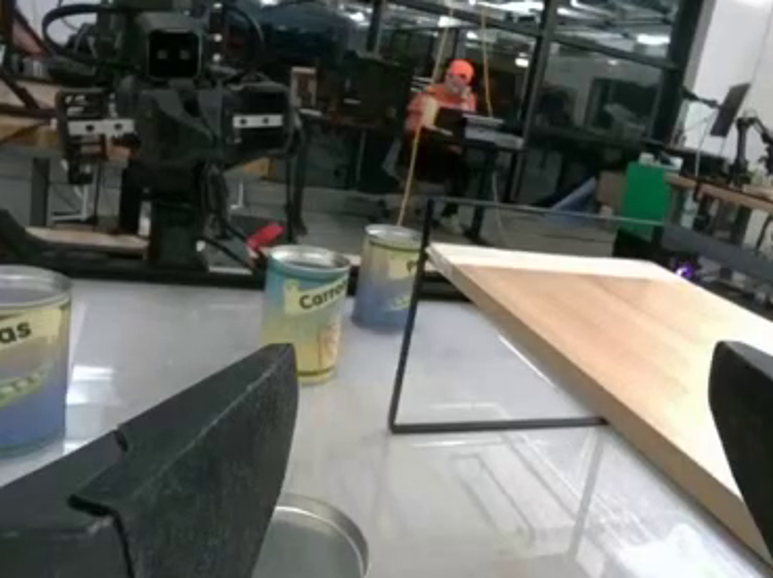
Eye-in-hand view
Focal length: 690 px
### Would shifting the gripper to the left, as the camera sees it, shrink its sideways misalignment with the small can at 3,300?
yes

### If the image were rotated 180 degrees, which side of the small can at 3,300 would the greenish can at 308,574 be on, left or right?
left

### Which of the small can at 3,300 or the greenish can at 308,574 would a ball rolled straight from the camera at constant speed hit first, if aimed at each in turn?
the greenish can

